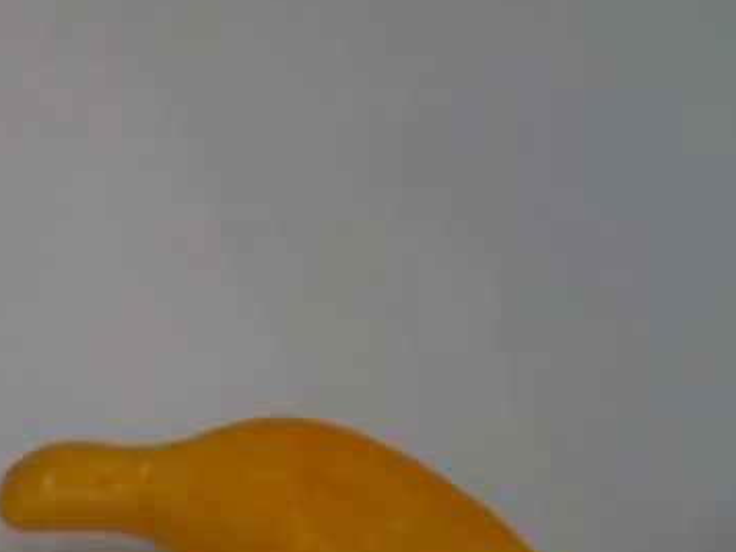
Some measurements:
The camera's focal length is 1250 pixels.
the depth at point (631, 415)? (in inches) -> 11.9 in
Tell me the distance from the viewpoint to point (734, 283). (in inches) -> 13.9 in
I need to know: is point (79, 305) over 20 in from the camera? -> no
